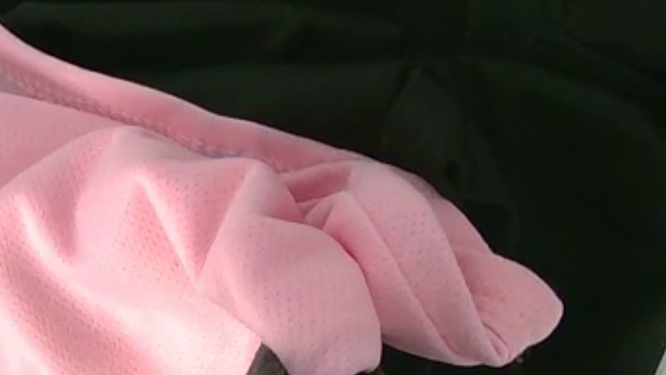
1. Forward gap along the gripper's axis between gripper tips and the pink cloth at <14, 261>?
About 31 mm.
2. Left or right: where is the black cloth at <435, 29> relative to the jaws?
Right, I think.
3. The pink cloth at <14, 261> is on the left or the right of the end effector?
Left, judging by the image.
